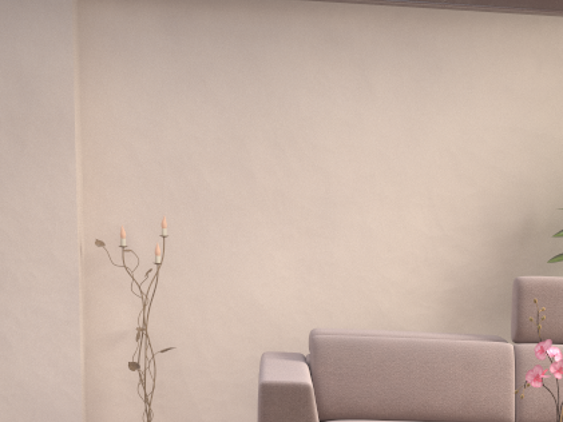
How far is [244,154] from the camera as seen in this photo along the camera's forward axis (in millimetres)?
5821

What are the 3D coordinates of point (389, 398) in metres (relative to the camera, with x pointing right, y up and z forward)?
(0.41, -0.69, 4.70)

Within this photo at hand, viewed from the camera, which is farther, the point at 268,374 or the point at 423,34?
the point at 423,34

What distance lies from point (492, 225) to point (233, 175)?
1204 mm

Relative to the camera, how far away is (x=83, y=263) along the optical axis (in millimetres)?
5781

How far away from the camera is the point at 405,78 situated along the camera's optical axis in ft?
19.1

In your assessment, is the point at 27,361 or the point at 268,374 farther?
the point at 27,361

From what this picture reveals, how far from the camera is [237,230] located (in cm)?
582

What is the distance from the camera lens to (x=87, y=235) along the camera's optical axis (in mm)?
5816

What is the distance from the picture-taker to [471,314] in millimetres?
5817

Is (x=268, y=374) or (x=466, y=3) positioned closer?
(x=268, y=374)

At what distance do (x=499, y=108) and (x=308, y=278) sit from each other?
1137mm

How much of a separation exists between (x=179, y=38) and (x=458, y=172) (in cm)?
135

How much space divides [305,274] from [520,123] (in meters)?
1.18

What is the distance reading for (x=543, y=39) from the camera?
5.83 m

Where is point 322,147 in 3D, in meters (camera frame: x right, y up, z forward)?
(0.19, 0.27, 5.82)

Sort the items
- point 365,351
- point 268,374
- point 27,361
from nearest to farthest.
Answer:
point 268,374 → point 365,351 → point 27,361

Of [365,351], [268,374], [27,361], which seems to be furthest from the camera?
[27,361]

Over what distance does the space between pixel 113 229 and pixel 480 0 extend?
1.90 metres

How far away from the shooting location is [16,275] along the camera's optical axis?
5627 millimetres

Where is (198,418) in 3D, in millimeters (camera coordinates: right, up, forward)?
(-404, -951, 5811)

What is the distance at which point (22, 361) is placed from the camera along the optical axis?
18.5 feet

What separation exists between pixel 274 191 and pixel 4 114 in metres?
1.19
